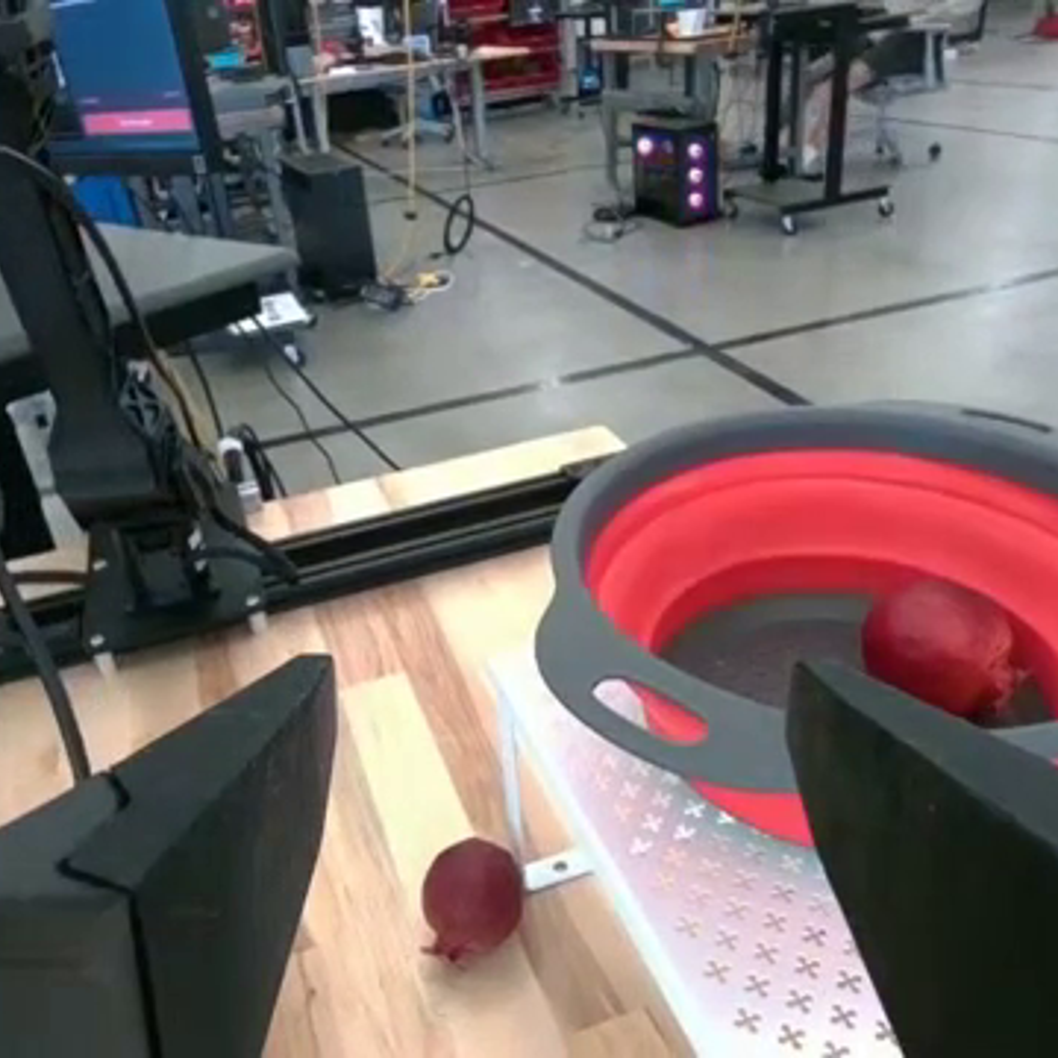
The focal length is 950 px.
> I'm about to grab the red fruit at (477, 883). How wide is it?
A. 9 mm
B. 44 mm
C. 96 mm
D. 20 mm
B. 44 mm
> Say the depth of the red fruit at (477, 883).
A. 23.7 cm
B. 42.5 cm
B. 42.5 cm
